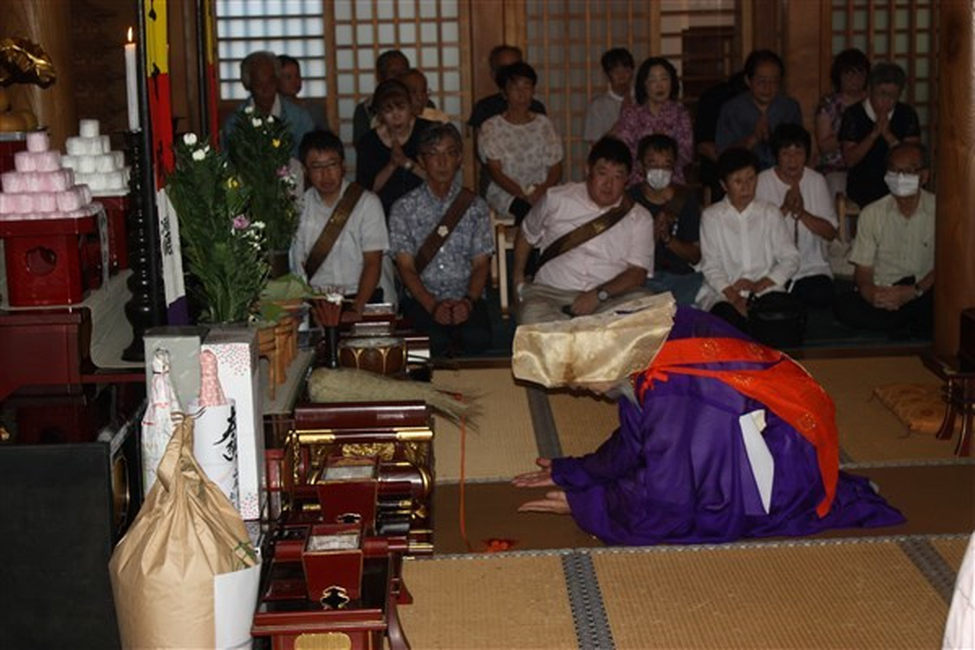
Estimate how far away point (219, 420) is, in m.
2.934
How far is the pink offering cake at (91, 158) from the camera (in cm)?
436.7
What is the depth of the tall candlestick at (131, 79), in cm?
334.4
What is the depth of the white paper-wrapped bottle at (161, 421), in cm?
289.6
